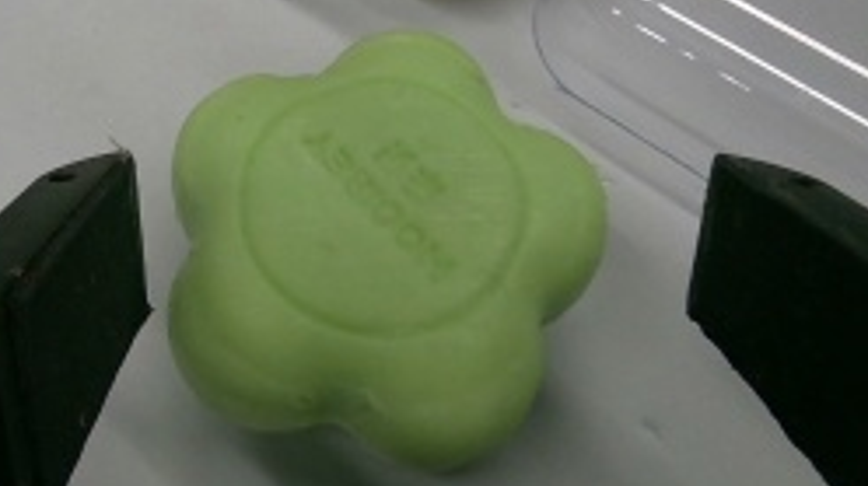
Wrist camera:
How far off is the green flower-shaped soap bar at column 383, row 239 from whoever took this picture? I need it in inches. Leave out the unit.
3.9

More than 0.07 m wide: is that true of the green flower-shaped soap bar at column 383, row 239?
no

